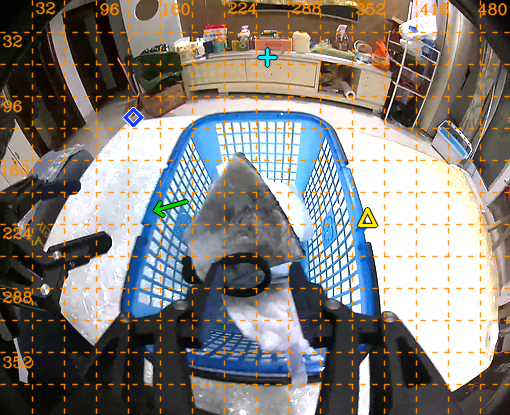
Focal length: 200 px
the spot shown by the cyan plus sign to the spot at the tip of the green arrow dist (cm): 148.8
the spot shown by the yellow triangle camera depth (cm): 26.9
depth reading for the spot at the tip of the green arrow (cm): 13.4
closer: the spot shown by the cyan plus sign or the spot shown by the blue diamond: spot shown by the cyan plus sign
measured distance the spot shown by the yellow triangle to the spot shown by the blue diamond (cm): 202.5
